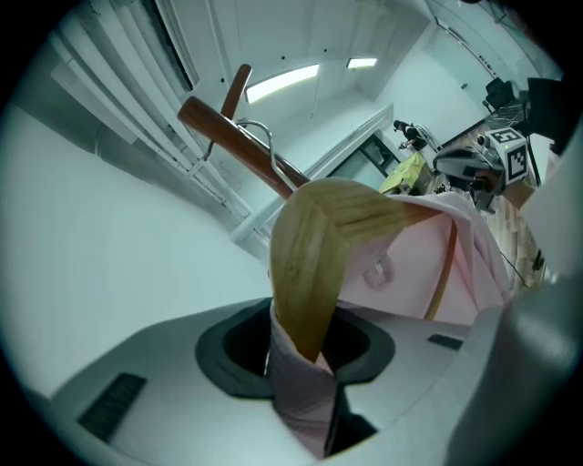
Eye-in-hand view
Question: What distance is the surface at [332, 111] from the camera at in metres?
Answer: 2.18

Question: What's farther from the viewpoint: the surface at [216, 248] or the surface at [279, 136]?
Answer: surface at [279, 136]

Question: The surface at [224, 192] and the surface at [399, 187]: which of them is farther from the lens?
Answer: surface at [399, 187]

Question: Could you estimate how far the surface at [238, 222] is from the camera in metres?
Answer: 1.78

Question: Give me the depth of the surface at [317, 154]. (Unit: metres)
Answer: 2.04

